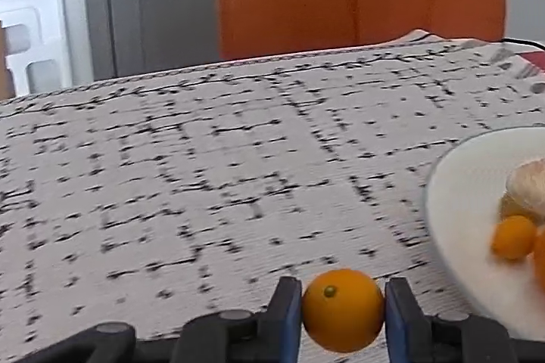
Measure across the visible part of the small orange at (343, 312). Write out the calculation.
True span ≈ 2.3 cm
Edges: (343, 268), (343, 352)
Apparent span = 352 - 268 = 84 px
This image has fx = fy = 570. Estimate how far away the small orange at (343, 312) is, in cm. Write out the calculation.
Distance = focal length × true span / apparent span = 570 × 2.3 / 84 = 15.6 cm
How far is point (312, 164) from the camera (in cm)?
36.3
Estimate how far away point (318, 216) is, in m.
0.320
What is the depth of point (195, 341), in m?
0.090
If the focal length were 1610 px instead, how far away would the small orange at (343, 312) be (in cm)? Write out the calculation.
Distance = focal length × true span / apparent span = 1610 × 2.3 / 84 = 44.1 cm
